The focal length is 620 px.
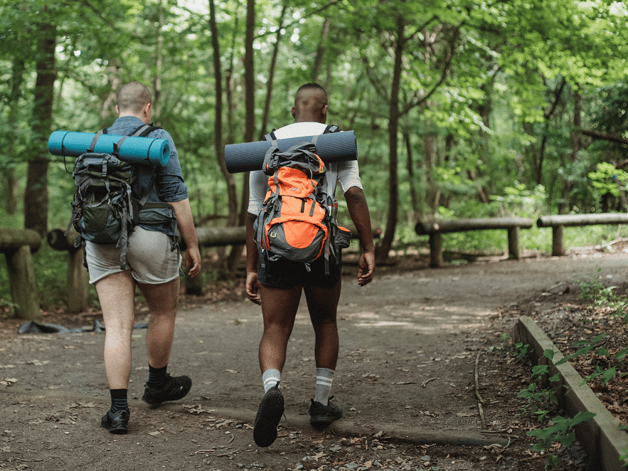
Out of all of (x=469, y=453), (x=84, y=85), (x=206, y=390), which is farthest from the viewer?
(x=84, y=85)

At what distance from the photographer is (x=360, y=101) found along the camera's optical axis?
15970 mm

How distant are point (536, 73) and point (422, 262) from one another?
180 inches

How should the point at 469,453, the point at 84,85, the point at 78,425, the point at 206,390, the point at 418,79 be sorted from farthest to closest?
the point at 418,79
the point at 84,85
the point at 206,390
the point at 78,425
the point at 469,453

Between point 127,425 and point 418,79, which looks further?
point 418,79

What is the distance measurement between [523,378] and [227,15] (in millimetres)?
11695

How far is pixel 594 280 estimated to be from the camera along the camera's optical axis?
6.13 m

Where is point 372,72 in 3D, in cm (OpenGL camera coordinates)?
(142, 399, -1534)

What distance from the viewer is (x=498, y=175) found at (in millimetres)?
20914

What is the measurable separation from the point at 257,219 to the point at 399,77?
978 cm

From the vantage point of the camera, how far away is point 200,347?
6.10 m

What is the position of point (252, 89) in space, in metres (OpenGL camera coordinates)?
(-1.04, 2.49, -10.60)

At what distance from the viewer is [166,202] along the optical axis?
3.74 meters

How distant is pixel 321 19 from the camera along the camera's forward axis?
1407 cm

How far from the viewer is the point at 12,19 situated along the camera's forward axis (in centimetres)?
808

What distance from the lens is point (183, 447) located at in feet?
11.1

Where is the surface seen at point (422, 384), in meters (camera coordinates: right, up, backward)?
(0.76, -1.05, -4.41)

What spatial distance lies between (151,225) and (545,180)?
2149 cm

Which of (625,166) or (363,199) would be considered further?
(625,166)

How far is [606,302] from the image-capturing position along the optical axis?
5715mm

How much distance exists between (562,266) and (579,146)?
10996 mm

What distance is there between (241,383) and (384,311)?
347cm
